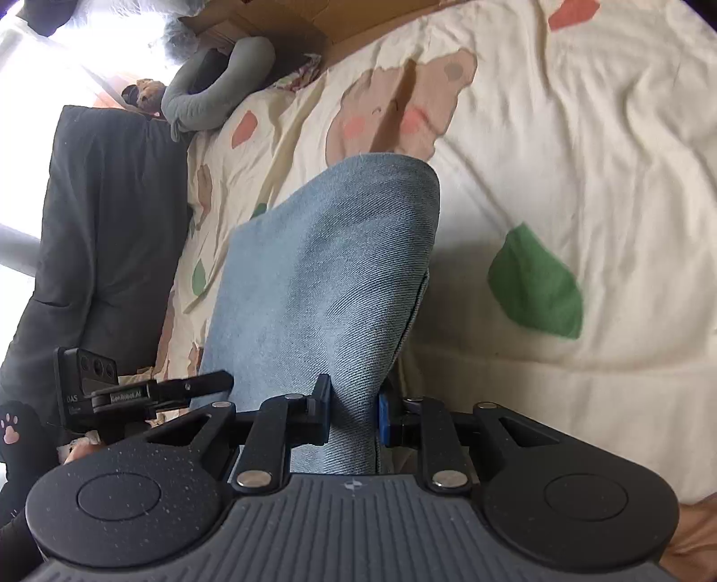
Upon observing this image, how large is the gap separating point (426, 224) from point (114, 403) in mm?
274

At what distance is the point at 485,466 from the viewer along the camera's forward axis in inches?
2.82

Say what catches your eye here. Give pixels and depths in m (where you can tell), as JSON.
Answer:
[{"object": "folded jeans", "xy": [323, 278]}, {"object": "bed", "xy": [560, 157], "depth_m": 0.180}]

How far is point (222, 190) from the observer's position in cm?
56.7

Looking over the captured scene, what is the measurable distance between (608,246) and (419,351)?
0.461 ft

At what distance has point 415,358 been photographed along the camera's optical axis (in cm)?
22.1

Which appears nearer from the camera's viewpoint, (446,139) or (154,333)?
(446,139)

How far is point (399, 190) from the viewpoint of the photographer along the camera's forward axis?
13.9cm

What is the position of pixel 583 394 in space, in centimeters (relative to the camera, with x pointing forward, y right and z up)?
(14.0, 12.0, -4.6)

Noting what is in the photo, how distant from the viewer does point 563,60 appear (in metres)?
0.18

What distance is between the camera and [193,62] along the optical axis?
57.3 cm

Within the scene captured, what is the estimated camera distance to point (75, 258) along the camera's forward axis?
1.864 ft

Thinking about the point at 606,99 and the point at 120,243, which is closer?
the point at 606,99

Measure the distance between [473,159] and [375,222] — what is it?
149 millimetres

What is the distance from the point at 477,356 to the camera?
0.19 m

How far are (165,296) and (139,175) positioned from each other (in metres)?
0.30

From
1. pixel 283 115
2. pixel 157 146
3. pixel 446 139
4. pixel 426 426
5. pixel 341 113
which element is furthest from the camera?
pixel 157 146

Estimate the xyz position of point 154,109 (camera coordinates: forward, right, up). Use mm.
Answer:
(634, -517, 508)
